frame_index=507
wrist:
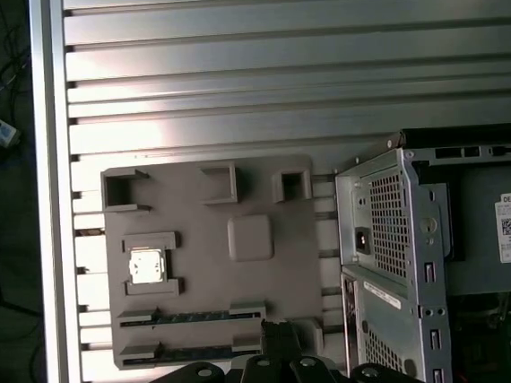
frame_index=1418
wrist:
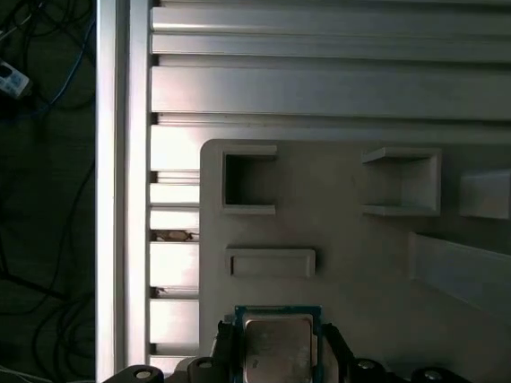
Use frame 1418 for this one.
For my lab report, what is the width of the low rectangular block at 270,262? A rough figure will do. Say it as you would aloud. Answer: two centimetres
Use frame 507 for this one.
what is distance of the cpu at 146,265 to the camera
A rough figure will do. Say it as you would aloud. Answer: thirty-five centimetres
